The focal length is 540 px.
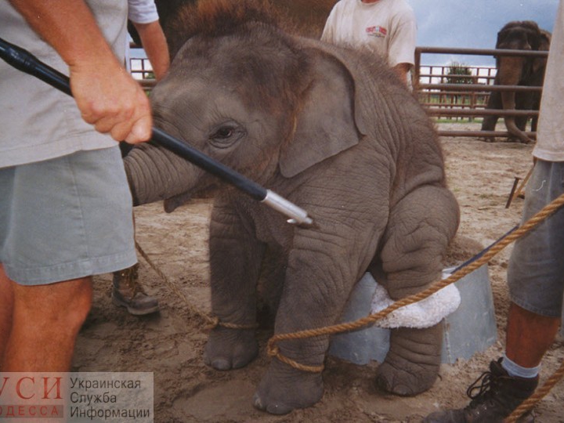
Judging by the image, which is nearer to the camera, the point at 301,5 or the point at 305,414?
the point at 305,414

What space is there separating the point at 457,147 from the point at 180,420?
7787 mm

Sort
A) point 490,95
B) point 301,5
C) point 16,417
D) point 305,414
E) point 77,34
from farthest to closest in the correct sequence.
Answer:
1. point 490,95
2. point 301,5
3. point 305,414
4. point 16,417
5. point 77,34

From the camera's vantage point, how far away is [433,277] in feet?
7.54

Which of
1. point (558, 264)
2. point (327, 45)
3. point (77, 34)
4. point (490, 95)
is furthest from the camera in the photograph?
point (490, 95)

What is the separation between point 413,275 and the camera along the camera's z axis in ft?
7.50

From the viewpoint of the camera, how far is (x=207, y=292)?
3.10 m

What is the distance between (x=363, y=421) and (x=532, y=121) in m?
10.7

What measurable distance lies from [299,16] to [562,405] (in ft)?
13.0

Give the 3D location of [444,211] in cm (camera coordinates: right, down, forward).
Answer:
(71, 0, 236)

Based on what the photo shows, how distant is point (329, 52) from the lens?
2311 millimetres

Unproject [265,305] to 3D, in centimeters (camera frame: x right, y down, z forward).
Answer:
(-9, 50, 287)

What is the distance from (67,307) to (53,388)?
0.62 feet

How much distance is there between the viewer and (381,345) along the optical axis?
7.98 ft

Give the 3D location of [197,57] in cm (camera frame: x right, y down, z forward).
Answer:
(-33, -60, 211)

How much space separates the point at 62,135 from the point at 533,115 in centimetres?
1005

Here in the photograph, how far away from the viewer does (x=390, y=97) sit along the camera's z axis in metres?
2.47

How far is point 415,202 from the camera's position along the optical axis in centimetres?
233

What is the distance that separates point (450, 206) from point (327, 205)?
640 millimetres

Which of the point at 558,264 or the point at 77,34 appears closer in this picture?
the point at 77,34

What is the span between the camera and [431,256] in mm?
2280

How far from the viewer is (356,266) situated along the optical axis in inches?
84.9
